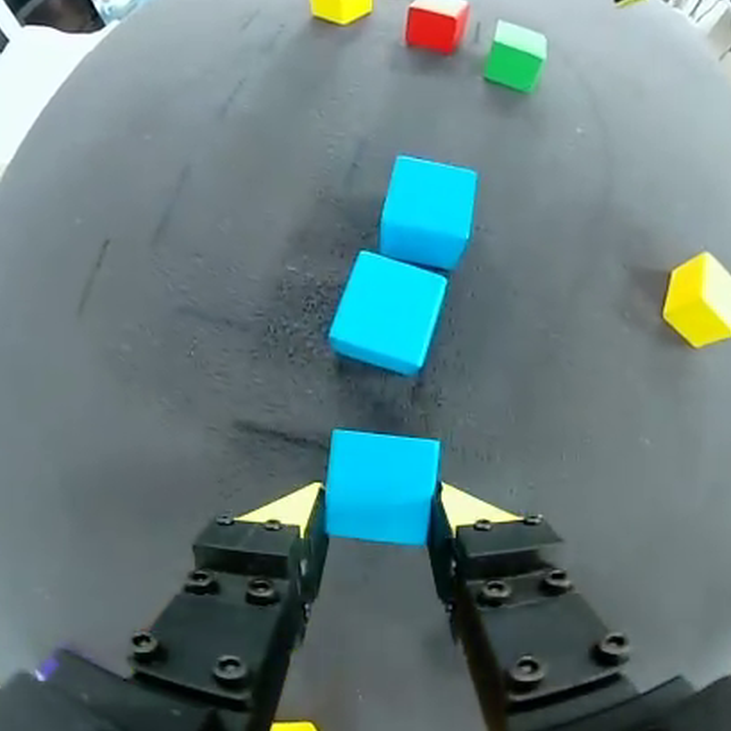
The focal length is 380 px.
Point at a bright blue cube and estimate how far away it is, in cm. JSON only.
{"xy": [385, 320], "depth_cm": 11.5}
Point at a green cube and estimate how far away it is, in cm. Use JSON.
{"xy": [515, 59], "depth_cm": 15.3}
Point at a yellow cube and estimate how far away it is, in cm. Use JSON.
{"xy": [699, 324], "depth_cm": 13.1}
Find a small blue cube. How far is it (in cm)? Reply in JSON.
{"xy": [381, 476], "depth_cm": 10.2}
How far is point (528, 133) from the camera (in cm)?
16.7
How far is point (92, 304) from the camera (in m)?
0.14
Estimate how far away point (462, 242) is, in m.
0.12
